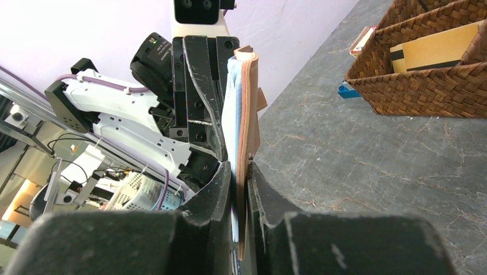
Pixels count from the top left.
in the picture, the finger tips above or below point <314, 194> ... above
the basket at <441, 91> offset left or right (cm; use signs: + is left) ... -21
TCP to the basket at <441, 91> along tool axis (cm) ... 11
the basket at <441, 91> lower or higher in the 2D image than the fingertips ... higher
